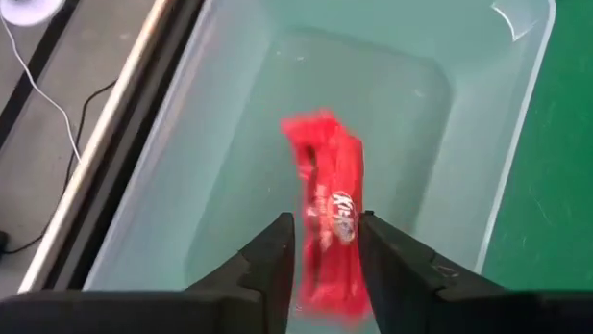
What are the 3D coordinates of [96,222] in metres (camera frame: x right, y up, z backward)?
(-0.103, -0.029, -0.159)

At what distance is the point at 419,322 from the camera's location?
62mm

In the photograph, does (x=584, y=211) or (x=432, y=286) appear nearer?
(x=432, y=286)

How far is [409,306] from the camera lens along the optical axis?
6.6 centimetres

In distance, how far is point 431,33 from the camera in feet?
0.513

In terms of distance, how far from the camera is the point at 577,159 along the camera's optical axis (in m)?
0.164

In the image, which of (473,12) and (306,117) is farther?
(306,117)

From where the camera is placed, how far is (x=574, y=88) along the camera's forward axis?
170 millimetres

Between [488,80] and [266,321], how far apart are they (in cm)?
14.5

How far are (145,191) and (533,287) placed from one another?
194 millimetres

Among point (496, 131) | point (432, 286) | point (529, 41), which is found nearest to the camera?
point (432, 286)

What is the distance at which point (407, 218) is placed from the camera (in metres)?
0.165

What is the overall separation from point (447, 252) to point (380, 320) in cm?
9.4

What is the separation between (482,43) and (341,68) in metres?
0.071

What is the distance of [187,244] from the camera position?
0.170 meters

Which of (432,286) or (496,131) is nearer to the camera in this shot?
(432,286)

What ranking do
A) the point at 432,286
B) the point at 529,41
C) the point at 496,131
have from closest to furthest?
the point at 432,286, the point at 529,41, the point at 496,131

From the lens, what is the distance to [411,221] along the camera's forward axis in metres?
0.165

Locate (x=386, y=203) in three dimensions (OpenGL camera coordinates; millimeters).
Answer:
(49, -20, -168)

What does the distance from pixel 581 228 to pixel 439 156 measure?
0.080m

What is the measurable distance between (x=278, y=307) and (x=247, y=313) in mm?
27

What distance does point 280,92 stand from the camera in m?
0.183

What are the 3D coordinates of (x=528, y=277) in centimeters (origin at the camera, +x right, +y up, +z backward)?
(12.0, -5.7, -15.7)
